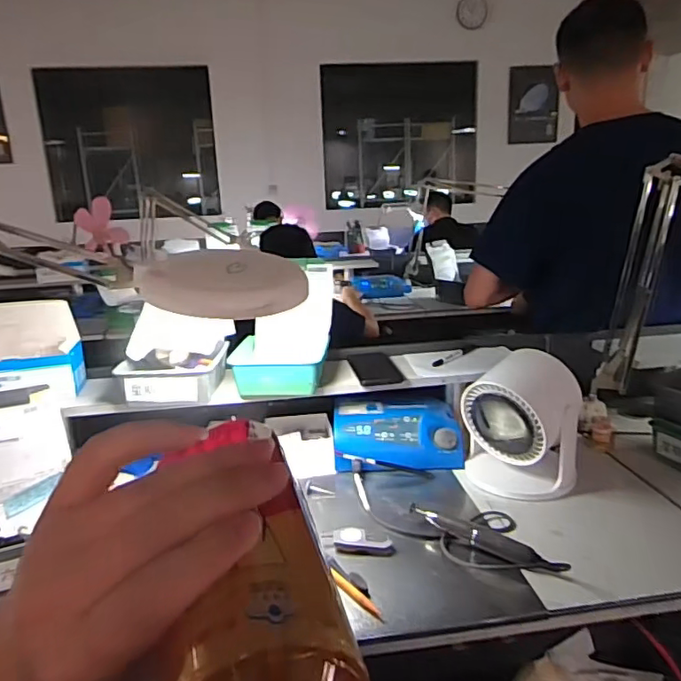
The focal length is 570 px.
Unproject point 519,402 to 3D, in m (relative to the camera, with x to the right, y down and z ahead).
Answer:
(0.273, 0.094, 0.866)

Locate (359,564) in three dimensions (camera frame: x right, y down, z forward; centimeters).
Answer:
(2.5, 28.9, 73.1)

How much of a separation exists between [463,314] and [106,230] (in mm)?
1577

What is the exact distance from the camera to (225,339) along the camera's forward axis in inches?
42.03

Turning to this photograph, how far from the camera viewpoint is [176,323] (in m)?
1.051

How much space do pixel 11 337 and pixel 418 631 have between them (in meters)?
0.837

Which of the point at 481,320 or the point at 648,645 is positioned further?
the point at 481,320

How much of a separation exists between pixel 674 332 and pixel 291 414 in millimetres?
795

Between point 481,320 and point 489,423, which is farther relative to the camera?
point 481,320

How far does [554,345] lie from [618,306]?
20.3 centimetres

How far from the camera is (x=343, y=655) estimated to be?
0.175m

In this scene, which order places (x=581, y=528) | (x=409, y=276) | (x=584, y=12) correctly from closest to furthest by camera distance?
(x=581, y=528)
(x=584, y=12)
(x=409, y=276)

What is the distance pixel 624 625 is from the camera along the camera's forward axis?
2.349 feet

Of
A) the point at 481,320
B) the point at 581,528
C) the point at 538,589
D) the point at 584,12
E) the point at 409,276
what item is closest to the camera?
the point at 538,589

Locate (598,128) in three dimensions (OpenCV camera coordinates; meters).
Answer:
(0.512, -0.422, 1.123)

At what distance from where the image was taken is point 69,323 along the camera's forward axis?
41.23 inches

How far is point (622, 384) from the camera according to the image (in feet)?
3.693

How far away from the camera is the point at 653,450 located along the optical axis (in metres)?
1.009

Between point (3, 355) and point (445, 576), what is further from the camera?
point (3, 355)

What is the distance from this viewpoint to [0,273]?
7.697ft

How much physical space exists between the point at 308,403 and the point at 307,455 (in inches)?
4.93

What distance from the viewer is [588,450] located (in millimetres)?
1055

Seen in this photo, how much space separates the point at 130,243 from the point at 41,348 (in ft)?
5.268
